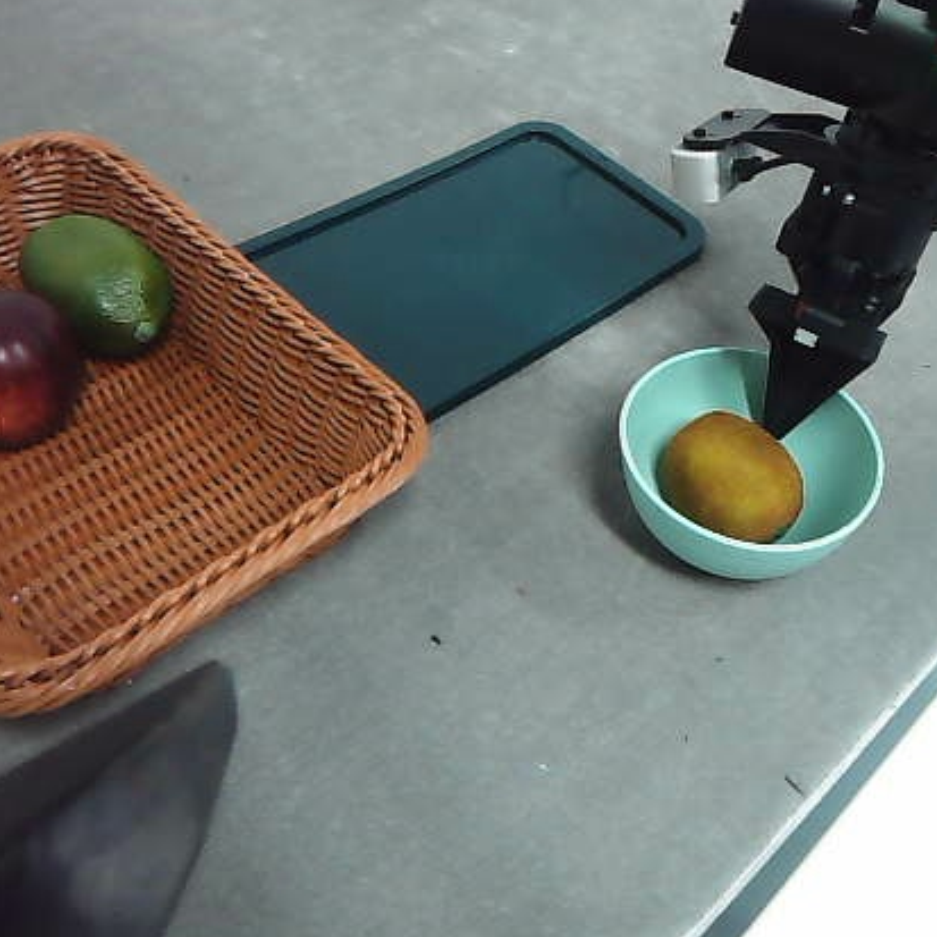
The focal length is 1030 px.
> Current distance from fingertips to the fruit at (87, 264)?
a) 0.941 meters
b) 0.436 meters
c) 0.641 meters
b
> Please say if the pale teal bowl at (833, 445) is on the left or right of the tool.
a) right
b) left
a
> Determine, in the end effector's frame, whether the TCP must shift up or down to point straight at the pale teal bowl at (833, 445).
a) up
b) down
b
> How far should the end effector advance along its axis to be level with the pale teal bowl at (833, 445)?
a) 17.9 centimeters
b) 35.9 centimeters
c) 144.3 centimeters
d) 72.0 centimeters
b
